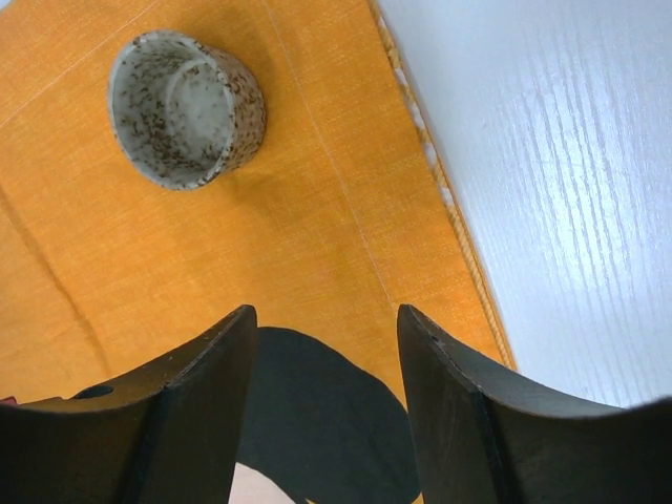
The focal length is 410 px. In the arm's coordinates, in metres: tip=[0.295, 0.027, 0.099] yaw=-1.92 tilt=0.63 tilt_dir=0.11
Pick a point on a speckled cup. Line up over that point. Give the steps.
Speckled cup: at (184, 105)
Where the gripper would land: (374, 248)
Error right in the image ≈ -0.108 m
Error up in the image ≈ 0.074 m
Image right, in the arm's axes = (cos(yaw), sin(yaw)) = (cos(-1.92), sin(-1.92)) = (-0.342, -0.940)
Image up, in the arm's axes = (-sin(yaw), cos(yaw)) = (0.940, -0.342)
Move = error right × image right + error up × image up = -0.108 × (-0.342, -0.940) + 0.074 × (0.940, -0.342) = (0.106, 0.076) m
Target = tip + move = (0.295, 0.027) + (0.106, 0.076) = (0.401, 0.103) m
Distance to move = √(0.106² + 0.076²) = 0.130 m
Lined up already (within 0.02 m)? 0.130 ≥ 0.02, so no
